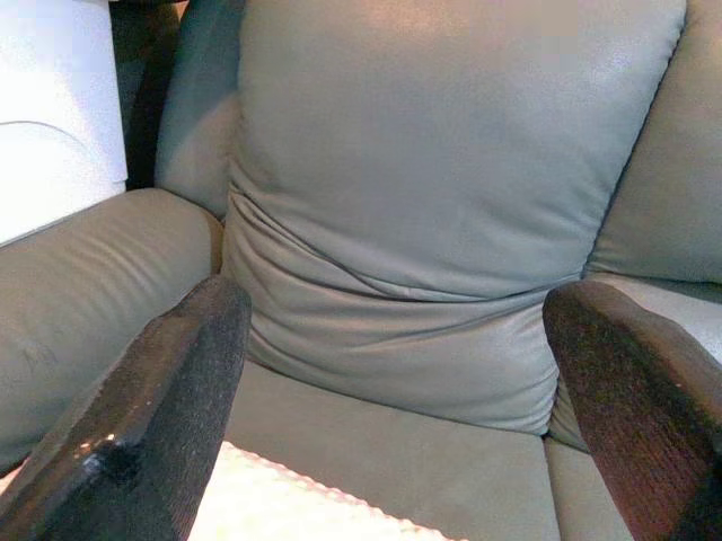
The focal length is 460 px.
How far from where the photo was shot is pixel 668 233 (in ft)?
1.864

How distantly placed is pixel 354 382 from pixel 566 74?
45.1cm

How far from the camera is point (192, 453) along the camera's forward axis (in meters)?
0.071

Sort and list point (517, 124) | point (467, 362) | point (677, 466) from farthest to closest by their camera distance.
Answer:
point (467, 362) → point (517, 124) → point (677, 466)

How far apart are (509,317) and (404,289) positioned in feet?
0.472

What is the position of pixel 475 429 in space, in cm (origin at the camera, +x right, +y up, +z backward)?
(14.7, -22.0, -61.6)

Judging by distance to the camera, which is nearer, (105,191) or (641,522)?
(641,522)

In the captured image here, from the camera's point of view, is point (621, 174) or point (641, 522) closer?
point (641, 522)

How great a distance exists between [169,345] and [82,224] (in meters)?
0.658

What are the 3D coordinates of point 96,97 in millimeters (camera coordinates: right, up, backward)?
(-379, 236, -644)

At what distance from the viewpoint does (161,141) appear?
740 mm

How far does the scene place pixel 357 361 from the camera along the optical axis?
61.3 centimetres

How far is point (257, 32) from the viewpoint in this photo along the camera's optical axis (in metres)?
0.590

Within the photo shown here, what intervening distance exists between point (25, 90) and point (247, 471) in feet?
1.648

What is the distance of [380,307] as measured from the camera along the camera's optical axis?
1.981 feet

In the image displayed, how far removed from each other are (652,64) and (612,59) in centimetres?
5.1

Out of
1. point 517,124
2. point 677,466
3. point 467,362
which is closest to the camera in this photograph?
point 677,466

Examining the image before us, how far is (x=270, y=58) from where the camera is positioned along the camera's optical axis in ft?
1.888

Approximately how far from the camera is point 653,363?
2.69 inches

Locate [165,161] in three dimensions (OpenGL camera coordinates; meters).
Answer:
(-0.323, 0.167, -0.740)

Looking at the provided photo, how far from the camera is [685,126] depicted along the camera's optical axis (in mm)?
528

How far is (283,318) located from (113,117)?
1.306 feet

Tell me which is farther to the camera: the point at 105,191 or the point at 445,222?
the point at 105,191
